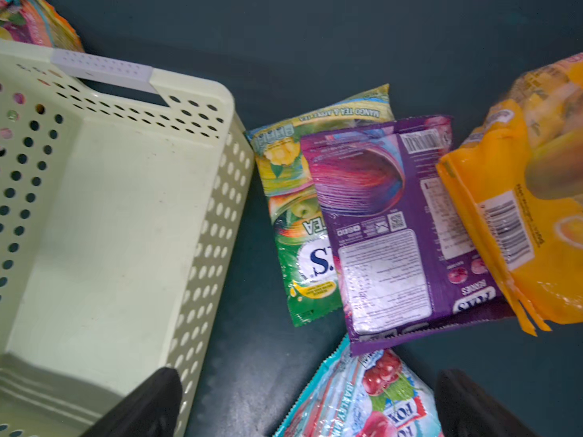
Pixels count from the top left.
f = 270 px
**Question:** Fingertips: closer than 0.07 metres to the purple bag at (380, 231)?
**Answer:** Nope

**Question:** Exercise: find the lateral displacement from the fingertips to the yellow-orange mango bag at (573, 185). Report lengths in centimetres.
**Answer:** 18.6 centimetres right or so.

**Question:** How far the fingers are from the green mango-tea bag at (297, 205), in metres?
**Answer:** 0.158 metres, roughly.

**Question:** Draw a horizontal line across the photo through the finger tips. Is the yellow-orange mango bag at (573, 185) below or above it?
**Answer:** In the photo, the yellow-orange mango bag at (573, 185) is above the finger tips.

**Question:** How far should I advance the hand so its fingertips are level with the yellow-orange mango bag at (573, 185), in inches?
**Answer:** The yellow-orange mango bag at (573, 185) is 4.7 inches ahead.

